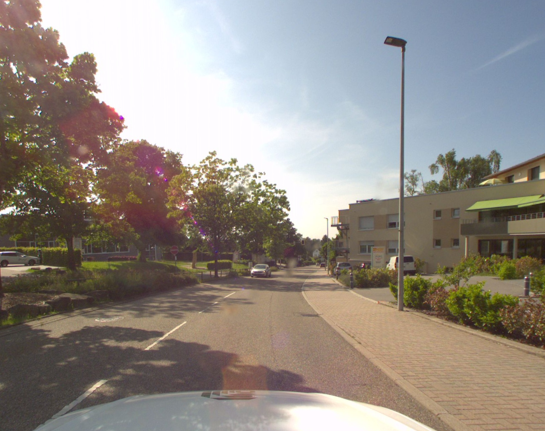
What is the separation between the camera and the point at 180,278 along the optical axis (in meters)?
20.4

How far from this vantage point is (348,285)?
21114mm

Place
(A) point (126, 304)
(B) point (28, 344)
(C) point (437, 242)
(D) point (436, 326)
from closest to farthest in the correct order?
(B) point (28, 344) < (D) point (436, 326) < (A) point (126, 304) < (C) point (437, 242)

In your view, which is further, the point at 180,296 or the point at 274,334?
the point at 180,296

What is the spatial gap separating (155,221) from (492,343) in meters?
37.5

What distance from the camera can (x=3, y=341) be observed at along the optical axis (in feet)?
18.5

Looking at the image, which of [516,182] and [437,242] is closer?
[516,182]

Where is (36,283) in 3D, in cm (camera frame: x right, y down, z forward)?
(-977, 270, 1212)

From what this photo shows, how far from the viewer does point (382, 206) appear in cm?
4061

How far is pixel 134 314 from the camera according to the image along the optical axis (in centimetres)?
931

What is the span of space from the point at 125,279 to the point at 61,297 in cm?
358

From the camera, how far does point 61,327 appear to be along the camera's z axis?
714 centimetres

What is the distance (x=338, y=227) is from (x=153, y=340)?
42.1 m

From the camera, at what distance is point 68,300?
9577mm

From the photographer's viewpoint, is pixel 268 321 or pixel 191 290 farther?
pixel 191 290

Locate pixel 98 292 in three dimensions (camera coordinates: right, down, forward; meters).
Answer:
(-6.81, 2.91, 11.72)

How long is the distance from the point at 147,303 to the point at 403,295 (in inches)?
351

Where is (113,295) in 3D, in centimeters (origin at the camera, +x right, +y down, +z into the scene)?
(-652, 319, 1238)

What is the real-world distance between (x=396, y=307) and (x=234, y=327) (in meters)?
5.58

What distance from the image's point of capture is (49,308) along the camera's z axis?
8.63 metres

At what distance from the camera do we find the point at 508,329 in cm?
746

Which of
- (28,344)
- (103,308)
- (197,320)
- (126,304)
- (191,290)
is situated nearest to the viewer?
(28,344)

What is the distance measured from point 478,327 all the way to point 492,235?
96.3ft
